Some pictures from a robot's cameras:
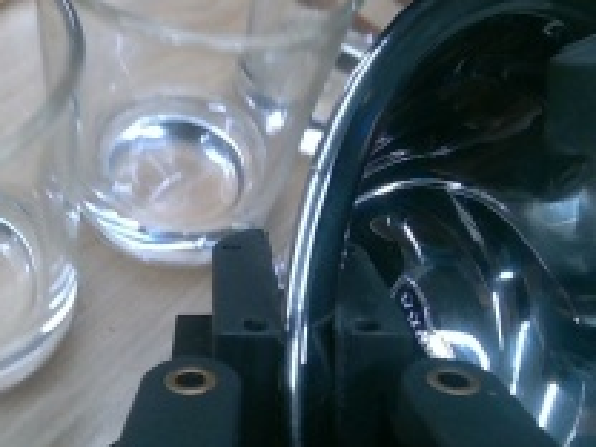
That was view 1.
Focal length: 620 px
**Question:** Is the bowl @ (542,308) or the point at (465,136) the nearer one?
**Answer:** The point at (465,136) is nearer.

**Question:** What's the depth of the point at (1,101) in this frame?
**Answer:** Approximately 20.5cm.

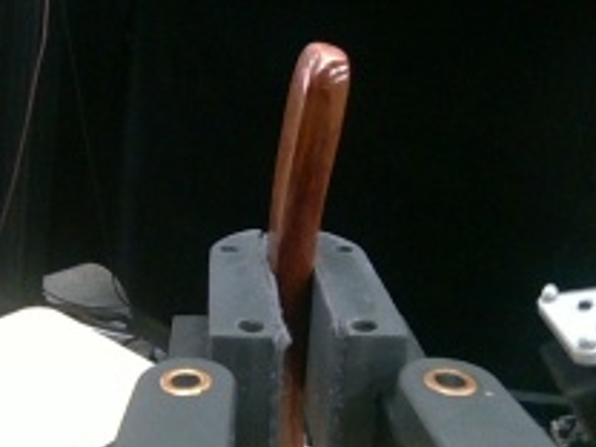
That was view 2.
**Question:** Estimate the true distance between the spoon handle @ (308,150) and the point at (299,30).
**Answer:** The distance is about 115.7cm.

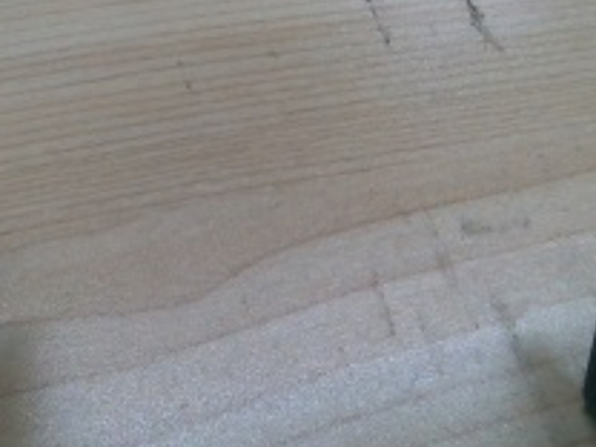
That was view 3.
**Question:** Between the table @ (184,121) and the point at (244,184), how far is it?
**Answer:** I'd say 1.9cm.

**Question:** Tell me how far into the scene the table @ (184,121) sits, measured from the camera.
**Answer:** I'd say 12.1cm.

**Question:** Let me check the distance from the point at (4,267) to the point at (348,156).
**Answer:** Somewhere around 6.6cm.

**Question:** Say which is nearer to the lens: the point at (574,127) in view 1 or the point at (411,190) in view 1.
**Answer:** The point at (574,127) in view 1 is the nearer one.

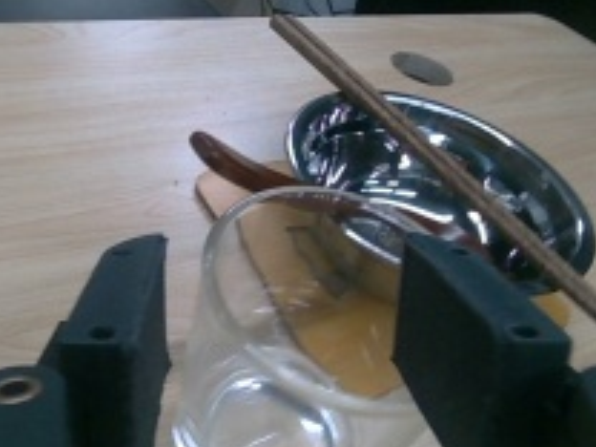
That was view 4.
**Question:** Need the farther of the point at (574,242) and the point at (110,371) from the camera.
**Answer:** It would be the point at (574,242).

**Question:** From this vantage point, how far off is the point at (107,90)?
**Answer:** It's 34.4cm away.

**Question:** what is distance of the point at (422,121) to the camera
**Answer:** Roughly 32.3cm from the viewpoint.

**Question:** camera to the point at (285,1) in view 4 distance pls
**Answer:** Roughly 197.8cm.

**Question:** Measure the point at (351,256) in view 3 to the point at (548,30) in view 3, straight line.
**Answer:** My estimate is 7.1cm.

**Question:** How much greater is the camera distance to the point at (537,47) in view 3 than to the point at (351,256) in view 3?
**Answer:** Something like 2.8cm.

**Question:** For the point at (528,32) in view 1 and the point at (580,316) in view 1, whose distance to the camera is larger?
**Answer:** The point at (580,316) in view 1 is further.

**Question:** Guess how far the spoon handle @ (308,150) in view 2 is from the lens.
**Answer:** Around 8.9cm.

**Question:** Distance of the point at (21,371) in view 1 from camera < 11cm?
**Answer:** nope

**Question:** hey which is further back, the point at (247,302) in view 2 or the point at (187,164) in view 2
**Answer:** the point at (187,164) in view 2

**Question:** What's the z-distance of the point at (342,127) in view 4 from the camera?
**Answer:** It's 29.6cm away.

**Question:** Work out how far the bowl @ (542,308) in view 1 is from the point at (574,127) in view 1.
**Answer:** Roughly 7.5cm.

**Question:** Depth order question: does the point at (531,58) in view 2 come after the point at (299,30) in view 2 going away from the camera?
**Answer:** nope

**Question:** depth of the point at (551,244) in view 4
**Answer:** 27.7cm, roughly.

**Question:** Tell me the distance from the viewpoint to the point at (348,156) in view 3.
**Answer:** Roughly 12.1cm from the viewpoint.

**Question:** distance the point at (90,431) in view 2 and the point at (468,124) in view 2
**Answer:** That's roughly 83.6cm.

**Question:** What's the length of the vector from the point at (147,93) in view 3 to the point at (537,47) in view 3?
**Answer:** About 8.2cm.

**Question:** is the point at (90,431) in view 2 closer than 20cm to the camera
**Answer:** nope

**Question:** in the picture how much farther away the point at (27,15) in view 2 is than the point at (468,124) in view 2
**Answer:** That's about 17.0cm.

